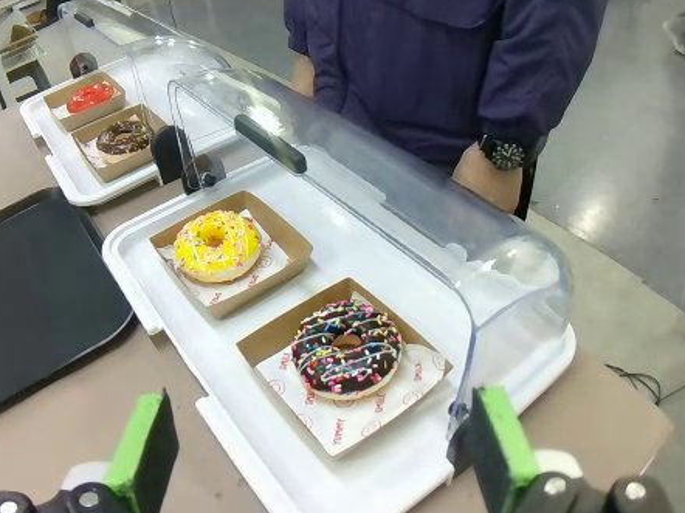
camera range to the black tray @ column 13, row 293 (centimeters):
59.9
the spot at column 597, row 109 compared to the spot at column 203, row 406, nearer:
spot at column 203, row 406
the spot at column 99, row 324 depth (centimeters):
54.5
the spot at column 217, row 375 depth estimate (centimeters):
48.4
